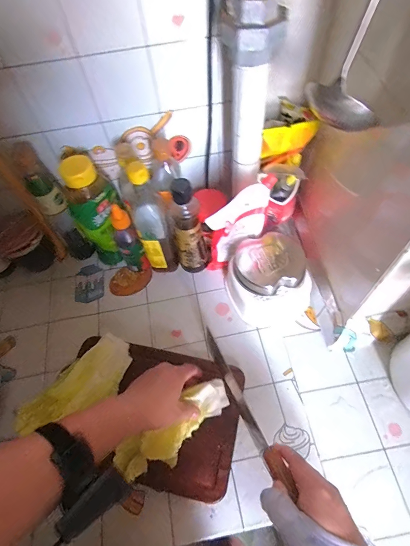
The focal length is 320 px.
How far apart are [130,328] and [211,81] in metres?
0.460

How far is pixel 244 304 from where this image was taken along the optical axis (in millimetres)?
622

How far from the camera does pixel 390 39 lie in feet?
1.570

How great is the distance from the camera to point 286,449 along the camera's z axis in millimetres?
385

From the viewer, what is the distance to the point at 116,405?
40.7 cm

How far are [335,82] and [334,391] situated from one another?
45.2 centimetres

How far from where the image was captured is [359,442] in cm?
49.2

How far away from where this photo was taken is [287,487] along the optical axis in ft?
1.174

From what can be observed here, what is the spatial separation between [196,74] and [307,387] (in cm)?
54.2

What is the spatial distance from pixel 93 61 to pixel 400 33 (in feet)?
1.488

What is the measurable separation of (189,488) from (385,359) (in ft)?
1.252

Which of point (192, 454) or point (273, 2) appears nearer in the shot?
point (273, 2)

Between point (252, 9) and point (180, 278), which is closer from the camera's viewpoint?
point (252, 9)

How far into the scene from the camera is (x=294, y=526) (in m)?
0.317

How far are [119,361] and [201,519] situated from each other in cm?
25.9

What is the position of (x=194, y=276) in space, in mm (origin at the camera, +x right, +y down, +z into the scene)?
(-23, 7, 665)

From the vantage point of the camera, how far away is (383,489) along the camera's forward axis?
461mm

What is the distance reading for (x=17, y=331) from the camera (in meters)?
0.624

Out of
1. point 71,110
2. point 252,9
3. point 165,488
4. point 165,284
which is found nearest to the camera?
point 252,9

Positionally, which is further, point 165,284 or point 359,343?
point 165,284

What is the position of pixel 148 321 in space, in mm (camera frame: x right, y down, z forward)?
(-113, 96, 634)

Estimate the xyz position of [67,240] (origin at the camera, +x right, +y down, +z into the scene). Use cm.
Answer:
(-28.8, -6.9, 67.1)

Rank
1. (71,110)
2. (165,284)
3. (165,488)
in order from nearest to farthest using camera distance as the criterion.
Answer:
(165,488)
(71,110)
(165,284)
